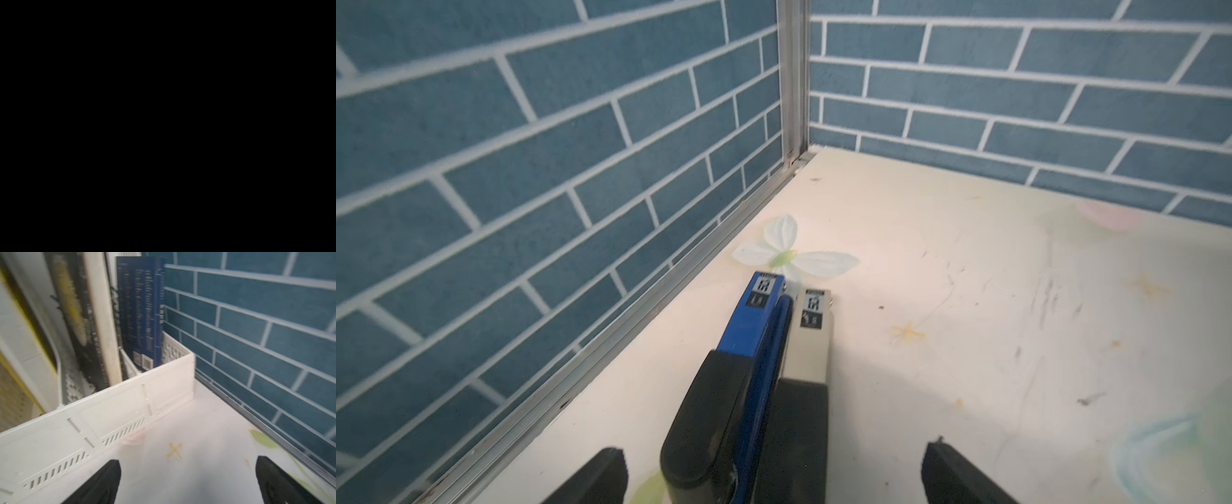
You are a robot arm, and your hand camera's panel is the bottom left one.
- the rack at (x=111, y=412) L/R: left
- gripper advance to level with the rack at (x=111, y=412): 7.7 centimeters
